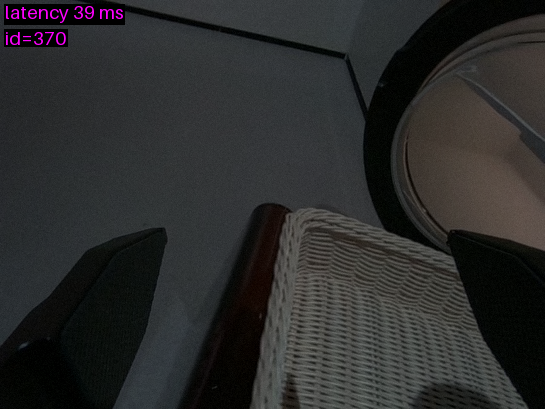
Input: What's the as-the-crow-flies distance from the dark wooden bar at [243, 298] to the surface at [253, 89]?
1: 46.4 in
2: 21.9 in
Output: 1
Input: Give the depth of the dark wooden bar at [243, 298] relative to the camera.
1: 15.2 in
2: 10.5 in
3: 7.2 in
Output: 2
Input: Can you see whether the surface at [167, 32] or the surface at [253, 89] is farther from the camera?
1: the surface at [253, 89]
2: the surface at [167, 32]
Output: 2
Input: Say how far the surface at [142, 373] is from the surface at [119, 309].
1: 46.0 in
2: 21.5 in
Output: 2
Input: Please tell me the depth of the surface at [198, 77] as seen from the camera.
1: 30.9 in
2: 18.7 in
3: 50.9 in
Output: 3
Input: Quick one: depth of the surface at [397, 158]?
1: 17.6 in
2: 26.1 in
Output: 1
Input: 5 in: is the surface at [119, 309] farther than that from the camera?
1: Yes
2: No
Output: 2
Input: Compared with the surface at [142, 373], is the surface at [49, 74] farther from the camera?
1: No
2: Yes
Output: 2
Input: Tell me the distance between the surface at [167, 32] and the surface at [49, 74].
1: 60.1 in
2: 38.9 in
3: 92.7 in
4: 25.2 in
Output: 4
